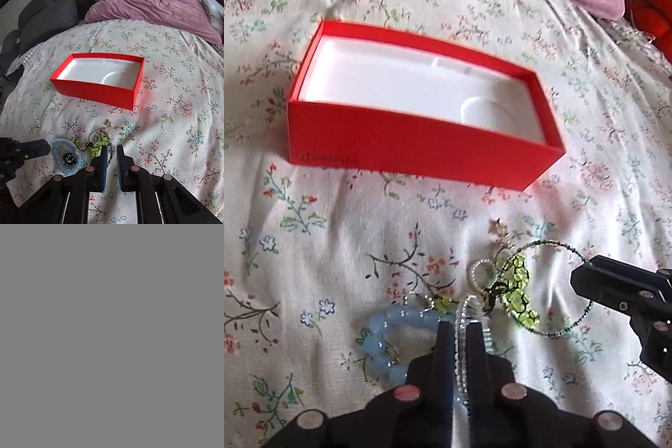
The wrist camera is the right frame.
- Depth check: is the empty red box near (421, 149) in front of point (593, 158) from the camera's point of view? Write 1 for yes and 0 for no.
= 1
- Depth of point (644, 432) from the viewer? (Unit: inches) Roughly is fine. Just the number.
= 7
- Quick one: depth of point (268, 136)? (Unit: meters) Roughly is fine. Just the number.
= 0.18
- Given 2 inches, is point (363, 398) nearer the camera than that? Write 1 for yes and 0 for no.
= 0
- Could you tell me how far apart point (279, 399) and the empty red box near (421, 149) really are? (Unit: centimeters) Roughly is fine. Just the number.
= 16
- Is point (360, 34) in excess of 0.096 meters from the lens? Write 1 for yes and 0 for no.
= 1
